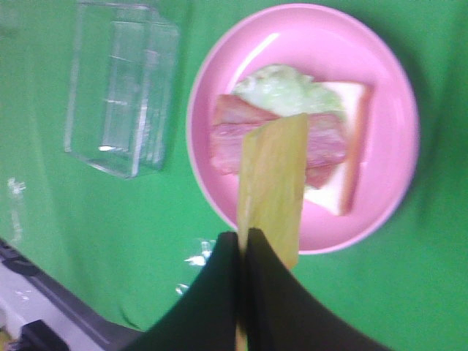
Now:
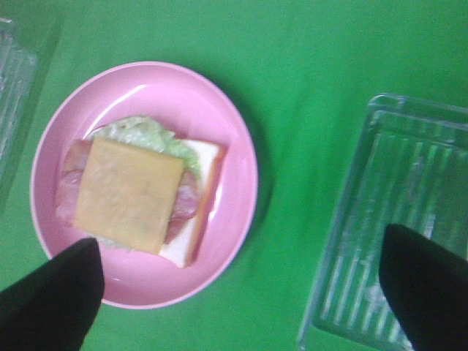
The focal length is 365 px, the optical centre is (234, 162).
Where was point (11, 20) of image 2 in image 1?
out of view
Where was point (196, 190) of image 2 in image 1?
[343, 133]
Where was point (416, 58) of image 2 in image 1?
out of view
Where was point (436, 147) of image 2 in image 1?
out of view
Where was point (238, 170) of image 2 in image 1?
[393, 111]
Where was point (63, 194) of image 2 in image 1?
[215, 146]
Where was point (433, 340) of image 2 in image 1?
on the gripper
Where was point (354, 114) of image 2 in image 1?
out of view
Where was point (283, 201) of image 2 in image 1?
[453, 143]
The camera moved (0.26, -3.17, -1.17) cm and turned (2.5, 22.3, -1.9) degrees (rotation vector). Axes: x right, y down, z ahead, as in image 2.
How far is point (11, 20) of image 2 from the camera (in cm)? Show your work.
Match in image 1: out of view, so can't triangulate
Depth ≈ 38.7 cm
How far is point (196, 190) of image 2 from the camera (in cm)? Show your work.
Match in image 1: (343, 133)
Lens distortion: small
Without the rotation = (343, 133) rotated by (-2.5, -22.3, 1.9) degrees = (198, 151)
Disparity in y = 151 − 190 = -39 px
Pixels from centre = 151 − 162 = -11 px
Depth = (focal length × move down − pixels from centre × move ahead) ÷ disparity = (365 × (-3.17) − (-11) × (-1.17)) ÷ (-39) = (-1157.05 − 12.87) ÷ (-39) = -1169.92 ÷ (-39) = 30.0 cm
